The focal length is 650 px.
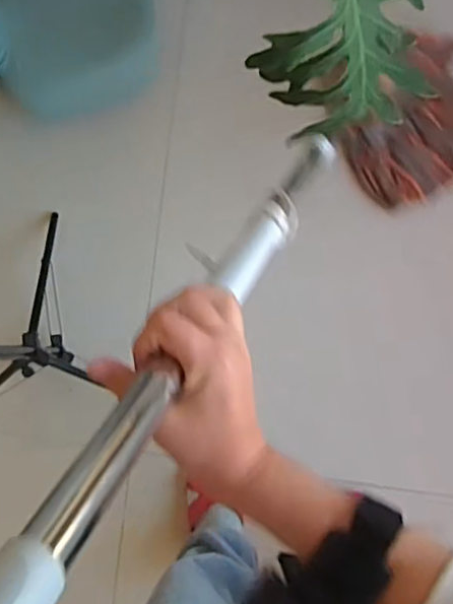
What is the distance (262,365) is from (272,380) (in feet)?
0.11

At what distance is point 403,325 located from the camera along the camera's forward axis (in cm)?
130.9

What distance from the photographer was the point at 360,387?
1310 mm

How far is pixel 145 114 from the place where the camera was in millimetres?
1195

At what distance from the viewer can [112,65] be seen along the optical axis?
1139 mm

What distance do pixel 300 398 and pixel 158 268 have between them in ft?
1.19

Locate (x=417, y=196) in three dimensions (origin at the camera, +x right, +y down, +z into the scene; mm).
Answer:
(343, -199, 1256)

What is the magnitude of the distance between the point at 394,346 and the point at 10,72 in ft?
2.84

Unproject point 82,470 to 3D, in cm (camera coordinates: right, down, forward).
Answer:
(-6.6, 7.5, 29.4)

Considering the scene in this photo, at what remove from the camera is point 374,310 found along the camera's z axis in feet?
4.27

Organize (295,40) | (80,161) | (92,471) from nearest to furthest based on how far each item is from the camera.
(92,471), (295,40), (80,161)

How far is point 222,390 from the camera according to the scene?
1.223ft

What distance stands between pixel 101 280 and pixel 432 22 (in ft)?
2.60

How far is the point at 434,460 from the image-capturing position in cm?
131.3

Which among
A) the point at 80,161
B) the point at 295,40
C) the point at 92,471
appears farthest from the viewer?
the point at 80,161

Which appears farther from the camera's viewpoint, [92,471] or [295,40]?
[295,40]

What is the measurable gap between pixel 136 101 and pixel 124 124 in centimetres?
4.9

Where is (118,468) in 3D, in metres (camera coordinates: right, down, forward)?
(-0.052, 0.077, 0.307)

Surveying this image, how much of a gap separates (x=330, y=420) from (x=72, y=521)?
1068 mm

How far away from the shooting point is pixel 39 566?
0.807ft

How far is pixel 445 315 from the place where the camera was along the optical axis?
1.31 meters

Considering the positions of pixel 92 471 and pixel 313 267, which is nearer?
pixel 92 471

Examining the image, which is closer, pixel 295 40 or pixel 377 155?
pixel 295 40
